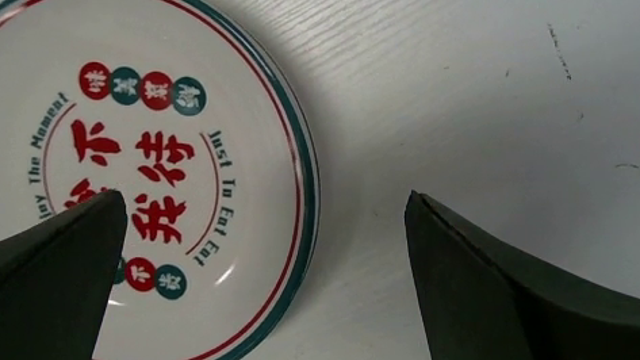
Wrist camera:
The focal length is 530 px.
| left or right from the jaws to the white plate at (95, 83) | left |
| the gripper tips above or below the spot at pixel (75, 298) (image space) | above |
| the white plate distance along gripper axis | 4.1 inches |
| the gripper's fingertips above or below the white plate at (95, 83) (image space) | below |
